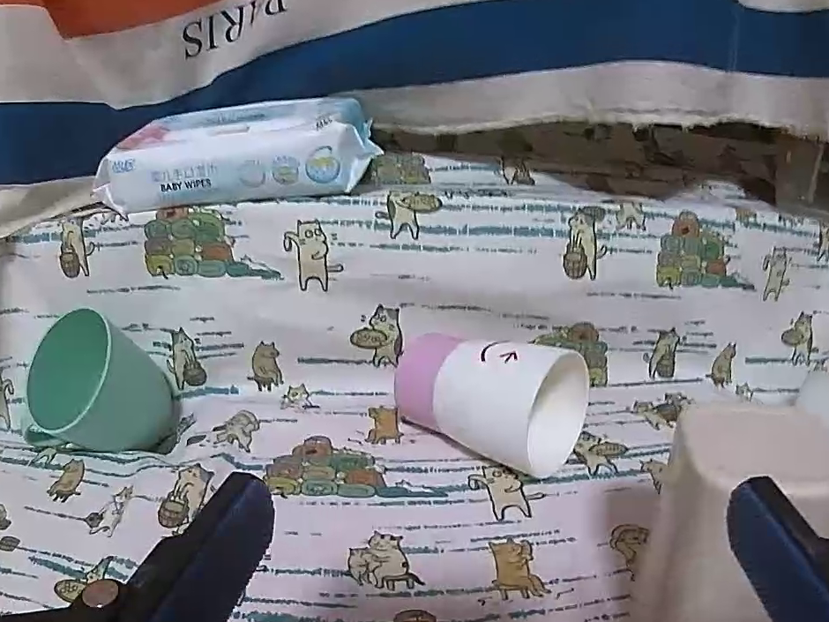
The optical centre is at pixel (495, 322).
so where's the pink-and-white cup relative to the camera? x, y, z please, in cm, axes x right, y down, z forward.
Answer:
(0.2, 4.0, 30.3)
